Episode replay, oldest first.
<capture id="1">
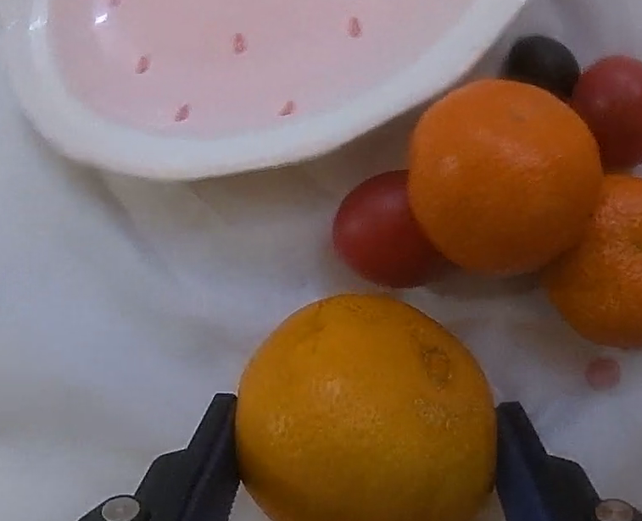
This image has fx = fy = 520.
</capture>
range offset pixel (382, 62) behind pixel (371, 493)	69 millimeters
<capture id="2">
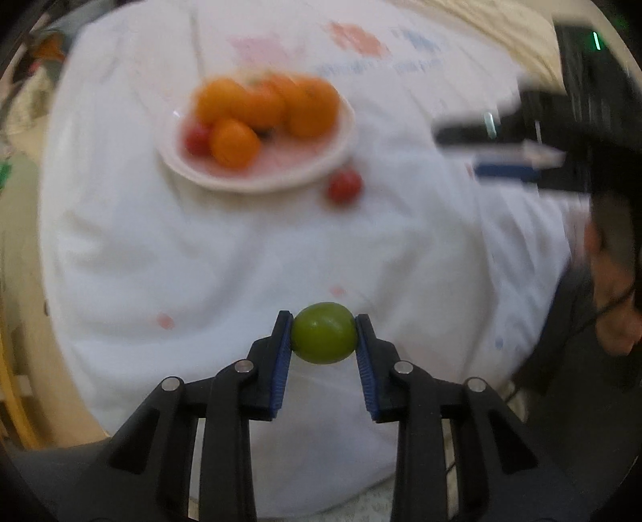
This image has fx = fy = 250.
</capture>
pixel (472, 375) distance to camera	164 millimeters
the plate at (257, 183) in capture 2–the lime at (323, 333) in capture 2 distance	125 millimeters
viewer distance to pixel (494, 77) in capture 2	317 millimeters
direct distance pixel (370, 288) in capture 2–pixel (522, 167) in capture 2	158 millimeters
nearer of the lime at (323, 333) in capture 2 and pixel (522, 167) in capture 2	the lime at (323, 333) in capture 2
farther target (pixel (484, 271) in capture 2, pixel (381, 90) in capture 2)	pixel (381, 90) in capture 2
